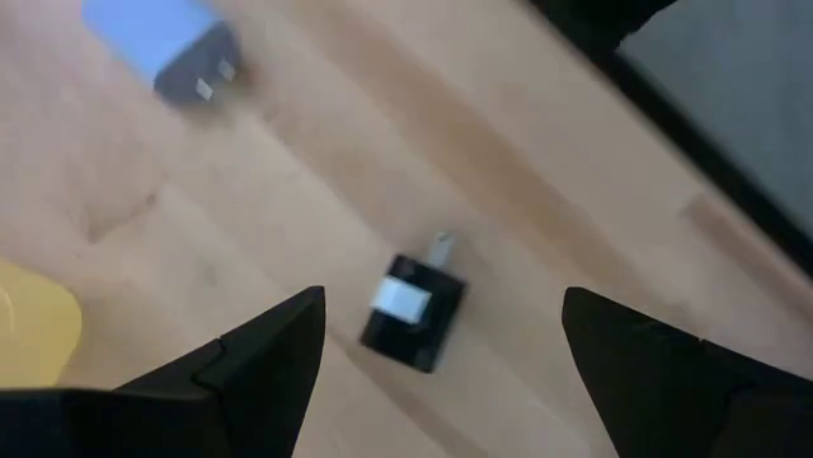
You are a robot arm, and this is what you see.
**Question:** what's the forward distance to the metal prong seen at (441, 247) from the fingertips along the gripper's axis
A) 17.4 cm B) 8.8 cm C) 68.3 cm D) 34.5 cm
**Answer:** B)

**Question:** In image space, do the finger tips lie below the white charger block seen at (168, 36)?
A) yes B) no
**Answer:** A)

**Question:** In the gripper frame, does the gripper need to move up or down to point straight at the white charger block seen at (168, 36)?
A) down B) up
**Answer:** B)

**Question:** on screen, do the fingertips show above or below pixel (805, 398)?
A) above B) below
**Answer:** A)

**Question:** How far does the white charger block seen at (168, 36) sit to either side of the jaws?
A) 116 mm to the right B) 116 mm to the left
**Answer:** B)

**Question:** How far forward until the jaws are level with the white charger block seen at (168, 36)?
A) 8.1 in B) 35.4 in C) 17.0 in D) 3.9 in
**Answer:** D)

